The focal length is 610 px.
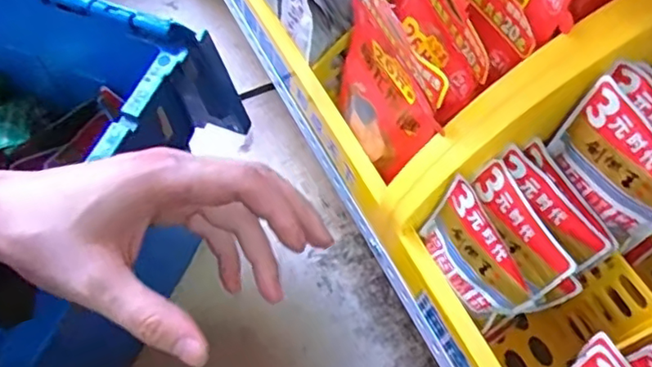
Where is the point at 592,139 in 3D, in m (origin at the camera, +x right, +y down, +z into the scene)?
(0.182, -0.030, 0.416)

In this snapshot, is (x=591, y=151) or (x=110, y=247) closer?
(x=110, y=247)

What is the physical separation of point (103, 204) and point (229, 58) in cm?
62.4

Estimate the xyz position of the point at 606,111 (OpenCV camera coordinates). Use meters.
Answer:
(0.185, -0.048, 0.403)

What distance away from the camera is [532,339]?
1.769ft

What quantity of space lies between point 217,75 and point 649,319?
1.277 ft

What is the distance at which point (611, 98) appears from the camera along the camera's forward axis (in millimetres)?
399

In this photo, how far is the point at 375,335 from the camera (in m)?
0.725

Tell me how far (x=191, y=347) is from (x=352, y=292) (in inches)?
18.95

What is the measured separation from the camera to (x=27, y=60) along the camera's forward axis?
1.956 ft

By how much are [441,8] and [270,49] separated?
0.233 m

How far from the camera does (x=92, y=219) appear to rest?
28.0cm

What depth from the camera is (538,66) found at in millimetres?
413

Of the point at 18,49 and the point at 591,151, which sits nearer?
the point at 591,151

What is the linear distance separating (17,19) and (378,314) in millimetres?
496

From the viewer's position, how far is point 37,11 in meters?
0.506

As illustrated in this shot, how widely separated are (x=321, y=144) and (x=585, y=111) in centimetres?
24.5

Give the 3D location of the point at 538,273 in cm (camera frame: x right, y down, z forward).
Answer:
(14.9, 6.3, 43.0)

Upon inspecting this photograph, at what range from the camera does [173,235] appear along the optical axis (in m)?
0.701

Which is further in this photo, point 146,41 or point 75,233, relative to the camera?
point 146,41

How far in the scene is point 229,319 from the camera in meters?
0.716

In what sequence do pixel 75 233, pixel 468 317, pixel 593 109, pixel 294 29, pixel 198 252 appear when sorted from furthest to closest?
pixel 198 252 > pixel 294 29 > pixel 468 317 > pixel 593 109 > pixel 75 233

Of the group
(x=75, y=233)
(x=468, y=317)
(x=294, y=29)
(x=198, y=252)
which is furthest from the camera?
(x=198, y=252)
